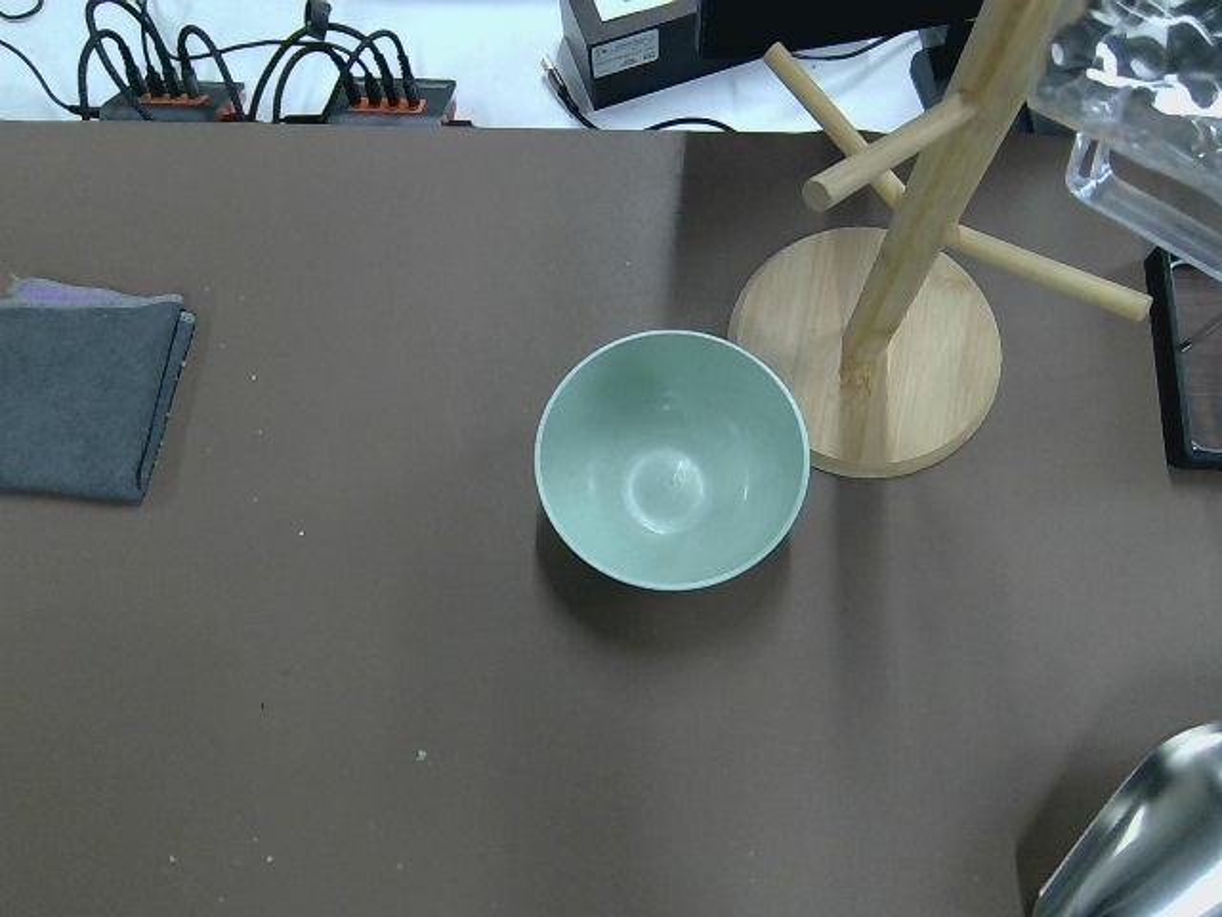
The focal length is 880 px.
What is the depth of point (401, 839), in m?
0.437
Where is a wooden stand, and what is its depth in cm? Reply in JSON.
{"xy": [867, 319], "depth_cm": 44.5}
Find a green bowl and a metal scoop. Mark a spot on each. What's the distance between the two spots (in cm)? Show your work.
Green bowl: pixel (673, 459), depth ~ 48.0 cm
Metal scoop: pixel (1148, 858), depth ~ 40.1 cm
Difference in the image plane ~ 27.9 cm
Depth difference = 48.0 - 40.1 = 7.9 cm
Straight-line distance = sqrt(difference in the image plane**2 + depth difference**2) = sqrt(27.9**2 + 7.9**2) = 29.0 cm
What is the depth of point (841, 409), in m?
0.483
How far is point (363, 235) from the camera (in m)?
0.548
